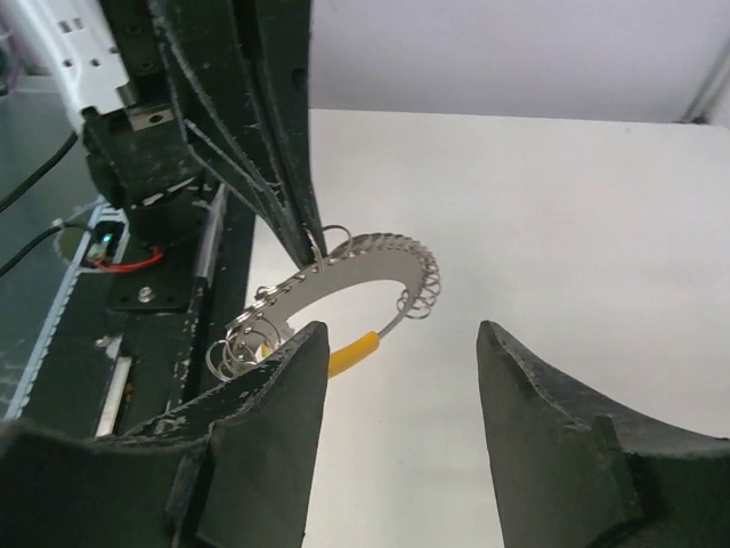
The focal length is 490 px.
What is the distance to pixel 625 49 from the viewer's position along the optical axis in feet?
2.290

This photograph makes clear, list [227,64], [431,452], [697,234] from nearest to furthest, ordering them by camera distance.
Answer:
[227,64]
[431,452]
[697,234]

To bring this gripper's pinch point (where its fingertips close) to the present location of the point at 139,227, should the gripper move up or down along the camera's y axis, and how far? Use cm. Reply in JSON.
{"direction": "up", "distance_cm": 6.0}

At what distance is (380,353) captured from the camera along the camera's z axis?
1.478 feet

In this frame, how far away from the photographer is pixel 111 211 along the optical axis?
542mm

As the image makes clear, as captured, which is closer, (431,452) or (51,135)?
(431,452)

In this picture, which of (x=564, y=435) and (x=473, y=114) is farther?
(x=473, y=114)

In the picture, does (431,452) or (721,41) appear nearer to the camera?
(431,452)

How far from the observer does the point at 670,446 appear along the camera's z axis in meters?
0.056

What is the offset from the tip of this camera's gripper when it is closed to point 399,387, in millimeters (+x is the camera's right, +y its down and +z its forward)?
(20, 82, 280)

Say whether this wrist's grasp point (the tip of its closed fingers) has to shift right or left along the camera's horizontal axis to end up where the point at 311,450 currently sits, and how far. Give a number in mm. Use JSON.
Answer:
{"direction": "left", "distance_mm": 24}

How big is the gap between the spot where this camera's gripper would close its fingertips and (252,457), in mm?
78

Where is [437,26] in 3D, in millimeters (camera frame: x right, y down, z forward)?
(101, -342, 670)

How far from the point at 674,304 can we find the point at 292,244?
18.15 inches

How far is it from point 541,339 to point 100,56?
0.447 meters

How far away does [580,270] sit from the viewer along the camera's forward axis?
522 mm

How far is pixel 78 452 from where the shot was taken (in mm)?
42

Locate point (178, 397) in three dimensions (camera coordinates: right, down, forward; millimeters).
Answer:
(-152, 102, 417)

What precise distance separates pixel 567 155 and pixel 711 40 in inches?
12.15

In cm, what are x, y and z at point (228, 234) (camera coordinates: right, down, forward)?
(-14.5, -4.2, 54.2)

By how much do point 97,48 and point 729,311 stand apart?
644mm

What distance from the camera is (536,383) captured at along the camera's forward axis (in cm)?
9.2

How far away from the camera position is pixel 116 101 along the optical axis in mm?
401

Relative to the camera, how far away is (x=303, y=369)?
112 millimetres

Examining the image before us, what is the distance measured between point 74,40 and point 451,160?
412mm

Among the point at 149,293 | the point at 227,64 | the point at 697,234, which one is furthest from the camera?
the point at 697,234
